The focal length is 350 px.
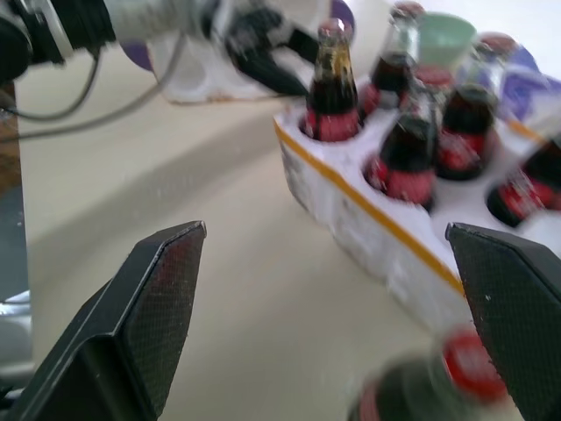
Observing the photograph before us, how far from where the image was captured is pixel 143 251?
73mm

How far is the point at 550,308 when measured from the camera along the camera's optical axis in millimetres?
62

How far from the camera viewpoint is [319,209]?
1.166 feet

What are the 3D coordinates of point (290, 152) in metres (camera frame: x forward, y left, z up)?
(0.340, -0.014, 0.057)

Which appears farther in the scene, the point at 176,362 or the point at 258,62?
the point at 258,62

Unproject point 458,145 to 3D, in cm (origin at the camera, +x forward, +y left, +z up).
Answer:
(28.8, -15.4, 5.5)

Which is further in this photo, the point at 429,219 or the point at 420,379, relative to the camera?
the point at 429,219

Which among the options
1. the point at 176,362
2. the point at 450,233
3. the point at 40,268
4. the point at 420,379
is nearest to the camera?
the point at 176,362

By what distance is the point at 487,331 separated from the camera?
3.21 inches

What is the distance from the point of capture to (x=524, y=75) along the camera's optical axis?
0.464m

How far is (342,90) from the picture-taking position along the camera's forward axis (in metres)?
0.301

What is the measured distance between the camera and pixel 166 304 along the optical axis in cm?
7.2

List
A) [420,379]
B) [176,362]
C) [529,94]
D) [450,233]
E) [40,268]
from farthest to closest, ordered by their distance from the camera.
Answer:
[529,94]
[40,268]
[420,379]
[450,233]
[176,362]

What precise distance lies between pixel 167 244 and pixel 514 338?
0.077 metres

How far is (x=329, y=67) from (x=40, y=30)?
23.6cm

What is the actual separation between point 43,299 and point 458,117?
0.419m

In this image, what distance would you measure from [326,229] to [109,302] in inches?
12.82

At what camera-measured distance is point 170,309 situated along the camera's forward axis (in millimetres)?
73

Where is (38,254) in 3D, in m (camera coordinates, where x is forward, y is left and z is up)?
(0.375, 0.262, -0.049)

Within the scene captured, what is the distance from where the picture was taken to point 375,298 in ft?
1.055

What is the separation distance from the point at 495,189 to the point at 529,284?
9.44 inches

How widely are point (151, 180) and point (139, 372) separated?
16.06 inches
